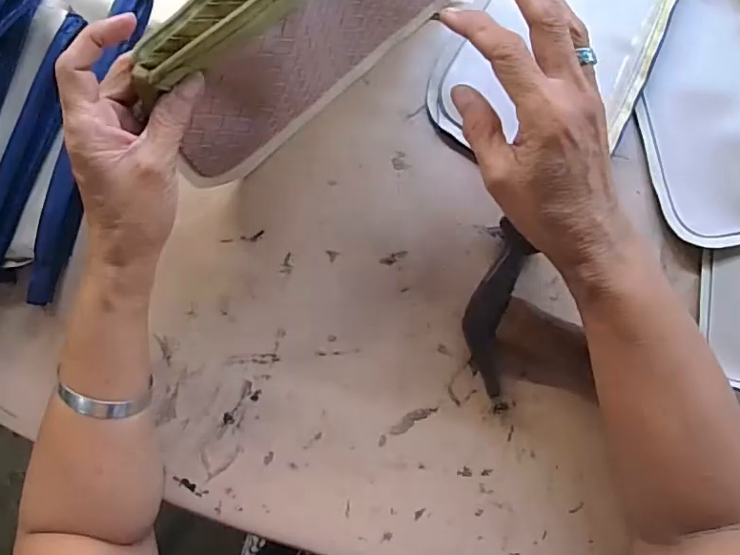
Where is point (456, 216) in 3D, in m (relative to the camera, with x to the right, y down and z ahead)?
(0.051, -0.035, 0.345)

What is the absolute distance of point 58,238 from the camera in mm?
320

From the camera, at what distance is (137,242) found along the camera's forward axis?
0.263 m

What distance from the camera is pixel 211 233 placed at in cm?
34.7

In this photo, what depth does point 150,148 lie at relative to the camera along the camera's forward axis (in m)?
0.248

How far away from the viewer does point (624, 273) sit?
0.837 feet

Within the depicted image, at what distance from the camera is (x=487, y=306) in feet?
1.057

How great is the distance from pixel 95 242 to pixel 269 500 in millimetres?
179

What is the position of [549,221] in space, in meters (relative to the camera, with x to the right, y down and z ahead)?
(0.080, -0.022, 0.251)

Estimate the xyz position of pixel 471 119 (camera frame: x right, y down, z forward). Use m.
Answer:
(0.048, -0.070, 0.260)

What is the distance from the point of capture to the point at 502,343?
1.049 ft

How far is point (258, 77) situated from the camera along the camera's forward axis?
27.6 centimetres

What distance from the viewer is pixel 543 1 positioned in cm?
22.7
